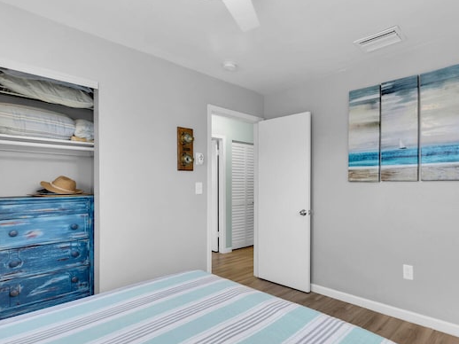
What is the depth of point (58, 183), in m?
2.342
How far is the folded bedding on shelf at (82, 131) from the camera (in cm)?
237.9
